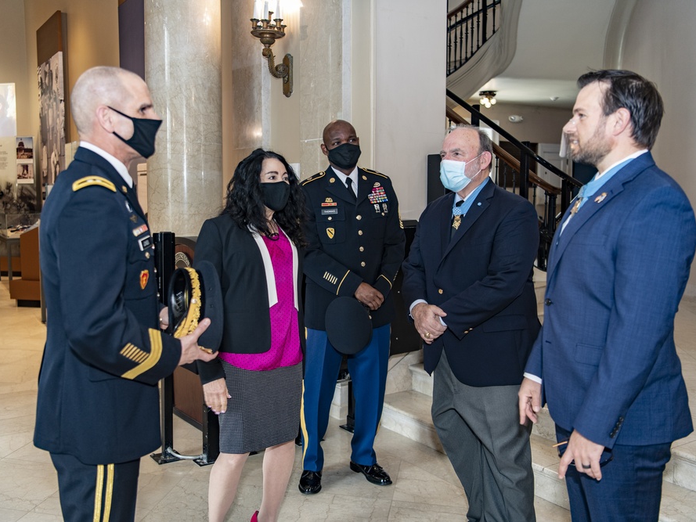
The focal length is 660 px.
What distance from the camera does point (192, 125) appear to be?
5652 millimetres

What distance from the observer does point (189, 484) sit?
3.27m

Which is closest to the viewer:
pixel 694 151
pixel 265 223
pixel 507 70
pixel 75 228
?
pixel 75 228

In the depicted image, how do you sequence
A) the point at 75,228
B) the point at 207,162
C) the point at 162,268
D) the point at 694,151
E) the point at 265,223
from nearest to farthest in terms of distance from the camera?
the point at 75,228 < the point at 265,223 < the point at 162,268 < the point at 207,162 < the point at 694,151

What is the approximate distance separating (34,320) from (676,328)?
6.78 metres

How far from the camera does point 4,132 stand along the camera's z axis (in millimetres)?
12979

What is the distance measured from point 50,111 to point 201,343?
11.4m

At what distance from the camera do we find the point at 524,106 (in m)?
14.9

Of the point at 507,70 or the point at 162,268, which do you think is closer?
the point at 162,268

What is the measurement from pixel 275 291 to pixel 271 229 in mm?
236

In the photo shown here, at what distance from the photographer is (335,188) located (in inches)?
130

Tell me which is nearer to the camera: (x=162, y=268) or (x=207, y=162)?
(x=162, y=268)

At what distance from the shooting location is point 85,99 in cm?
157

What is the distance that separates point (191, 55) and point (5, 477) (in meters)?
3.66

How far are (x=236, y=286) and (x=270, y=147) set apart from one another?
399cm

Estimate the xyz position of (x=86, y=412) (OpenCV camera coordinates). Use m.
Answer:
(-0.62, 0.36, 1.56)

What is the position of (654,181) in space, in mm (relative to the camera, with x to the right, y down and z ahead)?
(721, -186, 1576)

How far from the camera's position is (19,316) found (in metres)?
8.00

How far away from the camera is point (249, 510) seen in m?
3.00

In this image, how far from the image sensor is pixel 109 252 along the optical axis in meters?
1.48

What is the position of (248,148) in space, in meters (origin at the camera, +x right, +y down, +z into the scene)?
(-0.96, -1.08, 6.35)

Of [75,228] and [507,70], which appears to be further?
[507,70]

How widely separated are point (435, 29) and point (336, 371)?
2.67 meters
